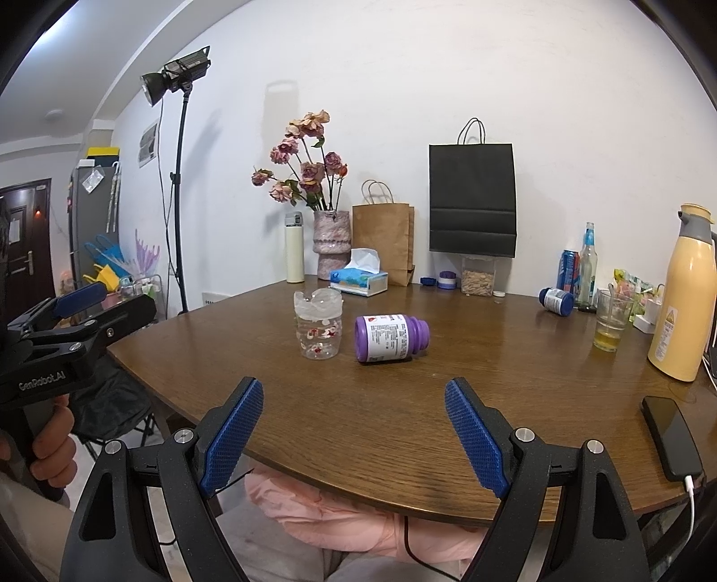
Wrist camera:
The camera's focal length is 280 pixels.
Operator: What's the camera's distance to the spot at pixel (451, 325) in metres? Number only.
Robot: 0.521
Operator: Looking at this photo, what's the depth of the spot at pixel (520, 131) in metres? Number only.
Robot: 0.633
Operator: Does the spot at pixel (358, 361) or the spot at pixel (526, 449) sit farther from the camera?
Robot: spot at pixel (358, 361)
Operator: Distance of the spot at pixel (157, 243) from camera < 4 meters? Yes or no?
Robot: yes
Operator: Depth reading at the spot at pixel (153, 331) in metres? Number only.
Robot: 0.464
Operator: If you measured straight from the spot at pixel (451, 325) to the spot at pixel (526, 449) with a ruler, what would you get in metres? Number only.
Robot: 0.477
